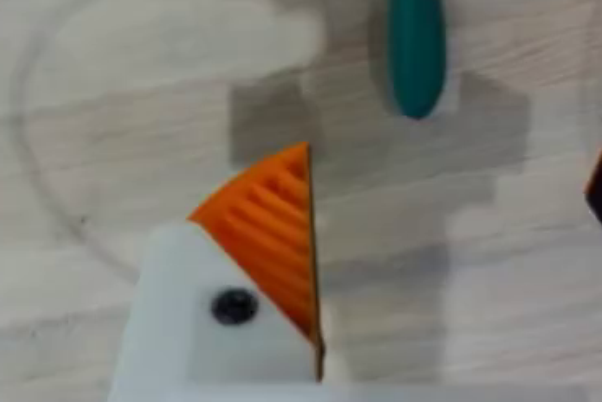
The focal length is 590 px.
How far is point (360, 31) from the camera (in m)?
0.373
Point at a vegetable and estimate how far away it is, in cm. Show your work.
Position in the image: (414, 15)
Opposite edges: (388, 39), (444, 39)
Span in the image = 444 - 388 = 56 px
Actual span ≈ 3.3 cm
Distance = focal length × actual span / span in the image = 590 × 3.3 / 56 = 34.8 cm
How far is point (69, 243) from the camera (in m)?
0.384
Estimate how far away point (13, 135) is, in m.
0.376
